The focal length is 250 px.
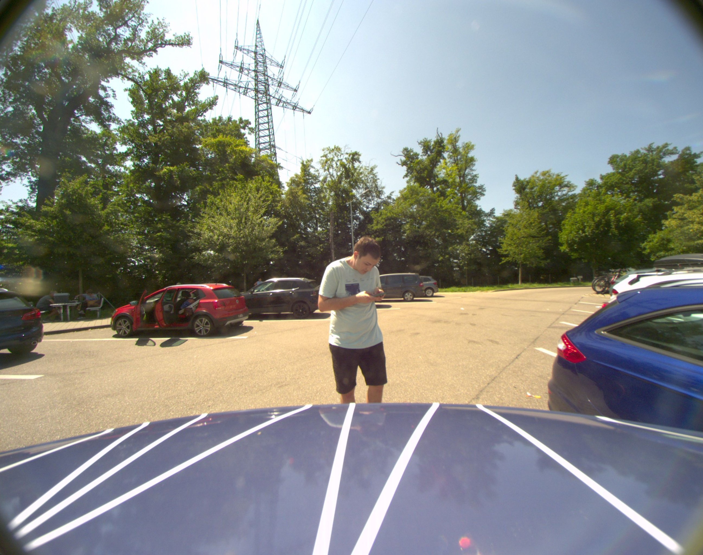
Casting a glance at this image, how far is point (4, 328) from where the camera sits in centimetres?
505

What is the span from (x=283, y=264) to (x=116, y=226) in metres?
11.8

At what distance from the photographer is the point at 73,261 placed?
38.3ft

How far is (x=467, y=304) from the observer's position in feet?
43.7

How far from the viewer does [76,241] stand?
11.8 meters

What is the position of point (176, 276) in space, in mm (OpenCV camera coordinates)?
(-14283, -311, 20041)

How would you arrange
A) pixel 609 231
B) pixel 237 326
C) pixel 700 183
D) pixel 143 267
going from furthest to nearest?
1. pixel 609 231
2. pixel 143 267
3. pixel 700 183
4. pixel 237 326

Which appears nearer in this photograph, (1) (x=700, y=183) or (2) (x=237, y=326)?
(2) (x=237, y=326)

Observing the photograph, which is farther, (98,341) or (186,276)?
(186,276)

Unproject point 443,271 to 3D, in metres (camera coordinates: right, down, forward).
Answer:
(11.28, -1.03, 30.89)

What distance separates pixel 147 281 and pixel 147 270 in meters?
0.85

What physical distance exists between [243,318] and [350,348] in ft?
22.2

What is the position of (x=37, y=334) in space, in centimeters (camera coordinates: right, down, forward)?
(-705, 121, 551)

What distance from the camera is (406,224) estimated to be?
3179 centimetres

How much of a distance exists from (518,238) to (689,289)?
93.4 ft

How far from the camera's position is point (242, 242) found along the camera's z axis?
16.2 meters

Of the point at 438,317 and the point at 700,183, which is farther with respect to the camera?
the point at 700,183

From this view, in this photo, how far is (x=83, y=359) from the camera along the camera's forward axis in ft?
18.6

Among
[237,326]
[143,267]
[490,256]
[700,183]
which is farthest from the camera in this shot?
[490,256]

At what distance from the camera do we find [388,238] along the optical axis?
86.1 feet

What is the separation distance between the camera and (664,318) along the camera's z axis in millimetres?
1482

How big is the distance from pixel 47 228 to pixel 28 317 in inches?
382

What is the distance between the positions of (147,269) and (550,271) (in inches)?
1884
